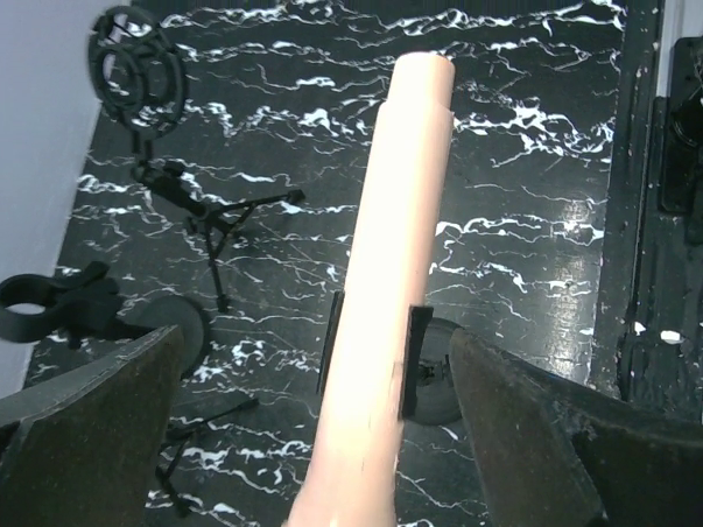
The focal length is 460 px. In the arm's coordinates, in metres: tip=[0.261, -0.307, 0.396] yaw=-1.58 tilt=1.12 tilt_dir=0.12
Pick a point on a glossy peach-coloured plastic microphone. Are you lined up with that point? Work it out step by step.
Glossy peach-coloured plastic microphone: at (342, 519)
Where the gripper would land if lowered straight down: (335, 347)
Gap right in the picture ≈ 0.002 m
Gap up in the picture ≈ -0.063 m
Picture right, in the arm's axes = (cos(yaw), sin(yaw)) = (cos(-1.58), sin(-1.58)) = (-0.009, -1.000)
Picture up, in the arm's axes = (-sin(yaw), cos(yaw)) = (1.000, -0.009)
Move = gap right * picture right + gap up * picture up = 0.002 * (-0.009, -1.000) + (-0.063) * (1.000, -0.009) = (-0.063, -0.001) m
Target = tip + move = (0.261, -0.307) + (-0.063, -0.001) = (0.198, -0.308) m
Length of the move = sqrt((-0.063)^2 + (-0.001)^2) = 0.063 m
Lined up (within 0.02 m)? 0.063 >= 0.02, so no
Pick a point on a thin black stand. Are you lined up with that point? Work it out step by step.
Thin black stand: at (206, 218)
Where the gripper would land if lowered straight down: (335, 347)
Gap right in the picture ≈ -0.207 m
Gap up in the picture ≈ 0.170 m
Picture right, in the arm's axes = (cos(yaw), sin(yaw)) = (cos(-1.58), sin(-1.58)) = (-0.009, -1.000)
Picture up, in the arm's axes = (-sin(yaw), cos(yaw)) = (1.000, -0.009)
Move = gap right * picture right + gap up * picture up = -0.207 * (-0.009, -1.000) + 0.170 * (1.000, -0.009) = (0.172, 0.205) m
Target = tip + move = (0.261, -0.307) + (0.172, 0.205) = (0.433, -0.102) m
Length of the move = sqrt(0.172^2 + 0.205^2) = 0.268 m
Lined up (within 0.02 m)? 0.268 >= 0.02, so no
